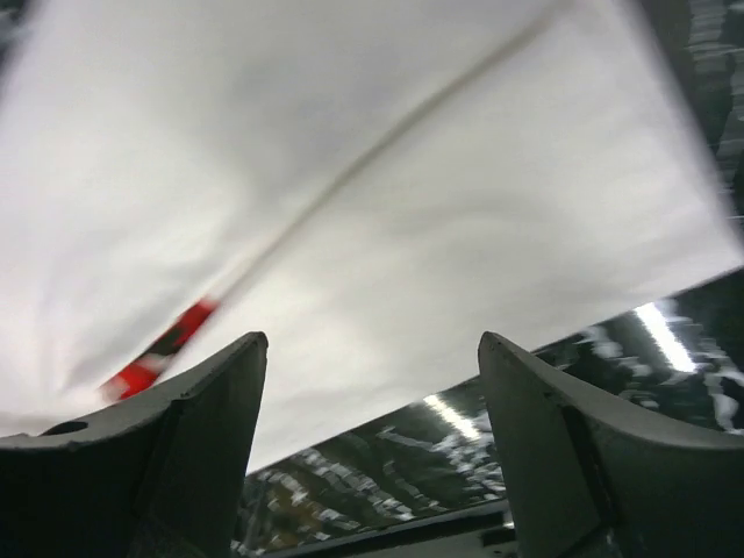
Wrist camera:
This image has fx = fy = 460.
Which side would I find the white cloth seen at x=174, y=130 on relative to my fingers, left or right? left
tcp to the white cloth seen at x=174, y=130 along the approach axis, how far 8.1 centimeters
